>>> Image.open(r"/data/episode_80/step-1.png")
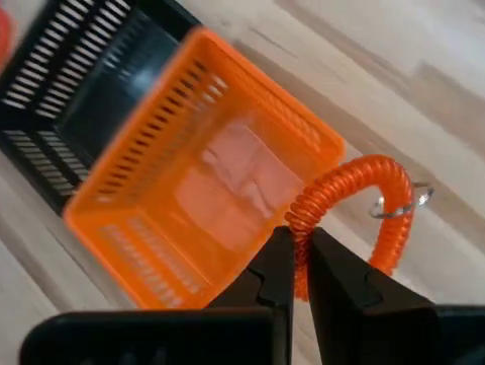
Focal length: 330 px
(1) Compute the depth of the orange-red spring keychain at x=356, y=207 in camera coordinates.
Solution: Roughly 21.3 cm from the viewpoint.
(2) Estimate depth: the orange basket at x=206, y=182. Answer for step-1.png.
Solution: It's 24.6 cm away.
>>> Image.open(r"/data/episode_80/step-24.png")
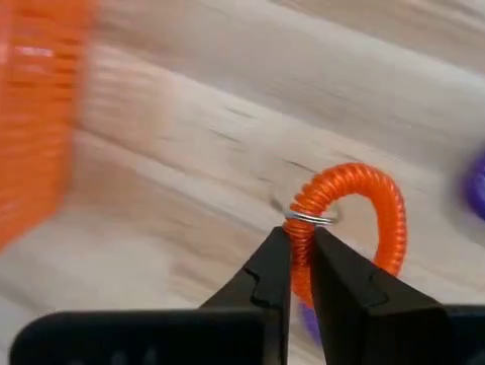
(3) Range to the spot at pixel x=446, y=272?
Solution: It's 14.9 cm away.
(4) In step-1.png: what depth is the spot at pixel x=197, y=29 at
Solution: 18.9 cm.
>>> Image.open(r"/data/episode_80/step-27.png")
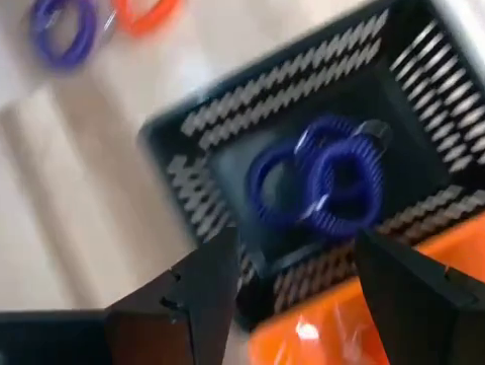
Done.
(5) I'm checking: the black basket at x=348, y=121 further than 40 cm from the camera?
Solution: no
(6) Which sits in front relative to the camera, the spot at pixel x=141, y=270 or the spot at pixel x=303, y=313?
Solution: It's the spot at pixel x=303, y=313.
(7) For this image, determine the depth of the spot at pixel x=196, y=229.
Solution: Somewhere near 16.7 cm.
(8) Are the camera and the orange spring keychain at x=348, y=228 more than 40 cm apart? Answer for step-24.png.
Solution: no
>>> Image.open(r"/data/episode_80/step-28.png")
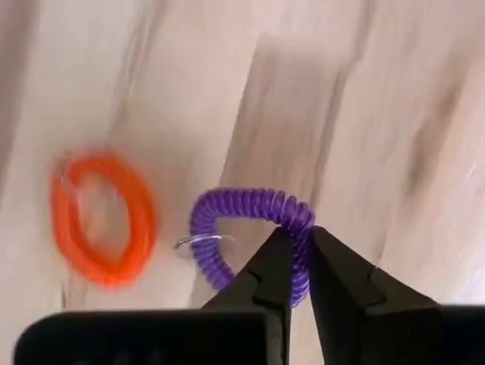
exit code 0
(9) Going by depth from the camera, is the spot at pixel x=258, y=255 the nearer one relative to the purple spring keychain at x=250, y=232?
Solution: yes
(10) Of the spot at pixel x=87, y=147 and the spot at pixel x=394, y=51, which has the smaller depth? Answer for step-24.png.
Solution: Closer: the spot at pixel x=394, y=51
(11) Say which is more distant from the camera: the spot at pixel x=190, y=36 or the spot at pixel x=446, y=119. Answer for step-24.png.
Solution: The spot at pixel x=190, y=36.
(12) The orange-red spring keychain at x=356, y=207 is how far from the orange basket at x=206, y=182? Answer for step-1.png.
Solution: About 10.8 cm apart.
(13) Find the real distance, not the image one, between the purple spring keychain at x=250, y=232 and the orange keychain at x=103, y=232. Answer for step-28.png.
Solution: I'd say 6.2 cm.
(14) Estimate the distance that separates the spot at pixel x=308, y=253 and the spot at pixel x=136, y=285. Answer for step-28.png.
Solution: Looks like 8.8 cm.
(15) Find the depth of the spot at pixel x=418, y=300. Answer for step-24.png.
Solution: I'd say 5.8 cm.
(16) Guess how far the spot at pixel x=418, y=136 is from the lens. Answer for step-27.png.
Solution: Estimated at 18.8 cm.
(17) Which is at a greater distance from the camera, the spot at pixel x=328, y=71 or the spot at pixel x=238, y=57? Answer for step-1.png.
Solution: The spot at pixel x=328, y=71, by depth.
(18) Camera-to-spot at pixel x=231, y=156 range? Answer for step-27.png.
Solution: The depth is 20.5 cm.
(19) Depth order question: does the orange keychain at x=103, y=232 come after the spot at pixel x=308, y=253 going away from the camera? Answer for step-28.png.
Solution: yes
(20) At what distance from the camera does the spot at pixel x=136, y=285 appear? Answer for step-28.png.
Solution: 14.8 cm.
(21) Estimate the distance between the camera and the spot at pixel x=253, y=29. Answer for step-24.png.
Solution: Estimated at 15.0 cm.
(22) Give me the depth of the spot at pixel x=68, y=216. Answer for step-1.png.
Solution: It's roughly 21.7 cm from the lens.
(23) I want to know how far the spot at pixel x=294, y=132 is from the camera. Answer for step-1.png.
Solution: Depth: 21.1 cm.
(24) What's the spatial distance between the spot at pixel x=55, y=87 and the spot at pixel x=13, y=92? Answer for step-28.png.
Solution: Around 1.7 cm, point to point.
